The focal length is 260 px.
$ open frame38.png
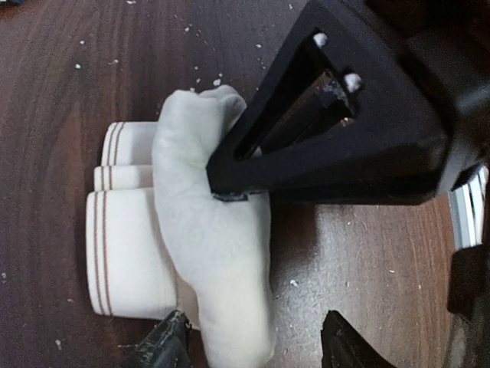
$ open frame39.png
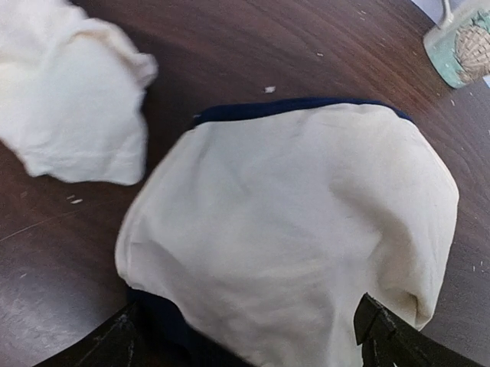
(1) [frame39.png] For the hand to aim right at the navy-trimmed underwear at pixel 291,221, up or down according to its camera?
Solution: up
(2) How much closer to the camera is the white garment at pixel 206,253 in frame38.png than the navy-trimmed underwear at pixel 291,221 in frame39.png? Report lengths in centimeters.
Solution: 2.2 centimeters
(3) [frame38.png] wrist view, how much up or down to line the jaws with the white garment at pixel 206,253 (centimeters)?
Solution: up by 3.3 centimeters
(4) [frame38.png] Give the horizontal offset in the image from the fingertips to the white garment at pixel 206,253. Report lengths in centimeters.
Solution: left by 1.6 centimeters
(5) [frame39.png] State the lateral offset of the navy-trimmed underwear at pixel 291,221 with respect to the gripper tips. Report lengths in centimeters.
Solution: right by 1.6 centimeters
